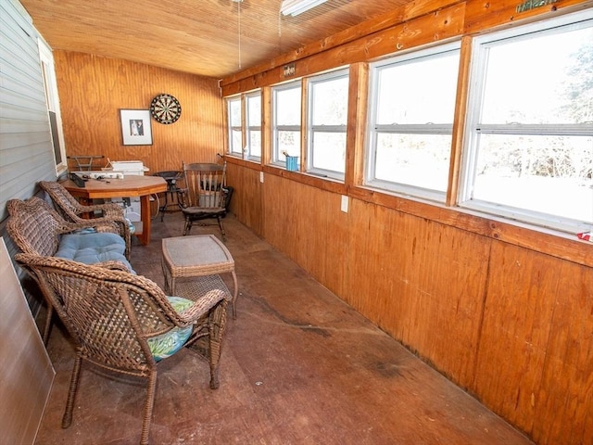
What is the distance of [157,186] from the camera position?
3998 millimetres

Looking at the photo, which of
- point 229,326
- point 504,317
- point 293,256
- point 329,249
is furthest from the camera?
point 293,256

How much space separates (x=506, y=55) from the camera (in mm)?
1772

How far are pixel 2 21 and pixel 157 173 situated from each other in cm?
343

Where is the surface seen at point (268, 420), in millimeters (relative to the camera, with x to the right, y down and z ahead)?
(-135, 948, 1770)

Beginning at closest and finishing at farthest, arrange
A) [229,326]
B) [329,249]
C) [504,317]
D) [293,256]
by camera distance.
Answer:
[504,317], [229,326], [329,249], [293,256]

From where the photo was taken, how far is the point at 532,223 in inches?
65.1

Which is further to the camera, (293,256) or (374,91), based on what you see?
(293,256)

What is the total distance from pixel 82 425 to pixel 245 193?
12.4ft

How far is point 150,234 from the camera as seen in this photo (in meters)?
4.63

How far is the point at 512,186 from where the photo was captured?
1.80m

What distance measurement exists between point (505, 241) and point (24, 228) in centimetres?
256

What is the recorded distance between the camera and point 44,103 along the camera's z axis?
3805 mm

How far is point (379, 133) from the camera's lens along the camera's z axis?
2664 mm

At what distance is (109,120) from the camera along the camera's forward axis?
5488 millimetres

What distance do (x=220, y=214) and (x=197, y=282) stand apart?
1.34m

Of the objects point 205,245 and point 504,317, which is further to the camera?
point 205,245

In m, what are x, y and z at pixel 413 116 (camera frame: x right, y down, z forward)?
(0.75, -0.68, 2.36)

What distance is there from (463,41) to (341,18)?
3.24ft

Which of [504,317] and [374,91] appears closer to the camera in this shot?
[504,317]

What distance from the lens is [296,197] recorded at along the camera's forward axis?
3.73 meters

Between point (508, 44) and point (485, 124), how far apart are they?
1.21 feet

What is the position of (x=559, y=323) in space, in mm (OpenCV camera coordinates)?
(1099, 421, 1545)
